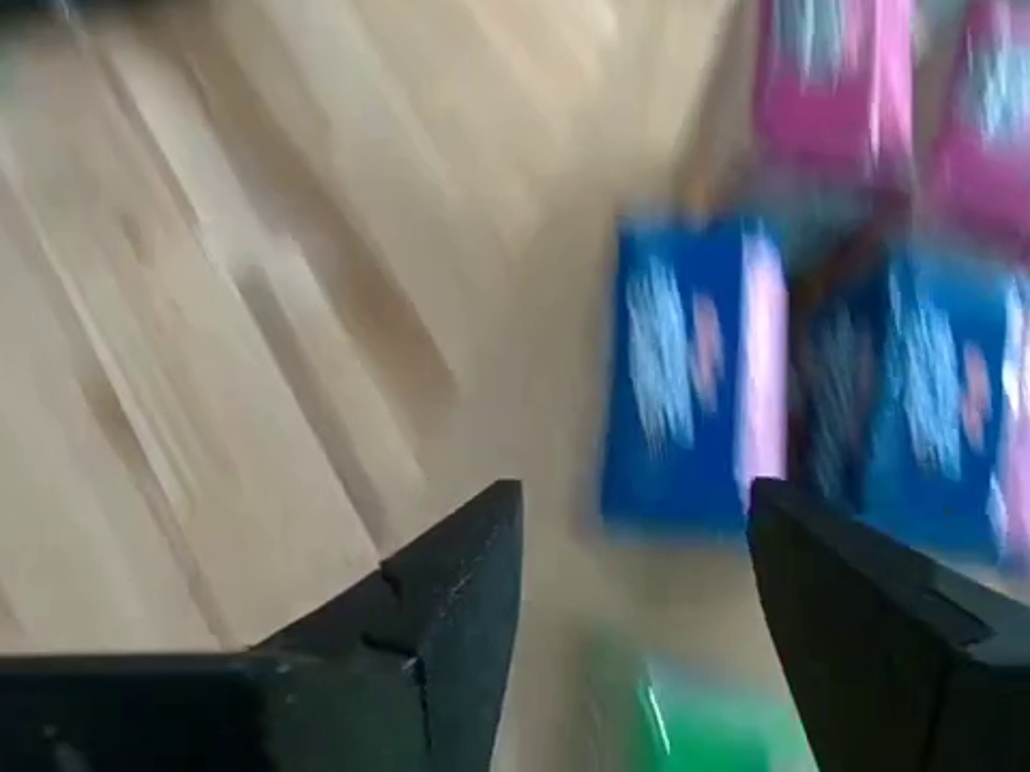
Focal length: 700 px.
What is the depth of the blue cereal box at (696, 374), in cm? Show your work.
True size: about 7.4 cm
Edges: (691, 534), (702, 225)
Size in pixels = sqrt((702 - 691)^2 + (534 - 225)^2) = 309 px
Depth = focal length * true size / size in pixels = 700 * 7.4 / 309 = 16.8 cm
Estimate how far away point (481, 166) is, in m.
0.455
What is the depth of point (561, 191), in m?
0.455
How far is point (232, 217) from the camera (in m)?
0.435
